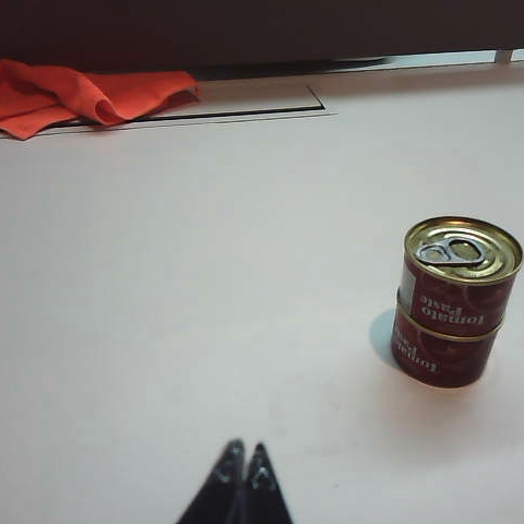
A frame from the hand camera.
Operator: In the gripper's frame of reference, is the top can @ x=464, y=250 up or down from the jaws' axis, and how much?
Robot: Down 3.0 cm.
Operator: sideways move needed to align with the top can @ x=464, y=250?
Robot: Right 8.8 cm.
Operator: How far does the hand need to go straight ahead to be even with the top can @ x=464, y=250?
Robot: 14.5 cm.
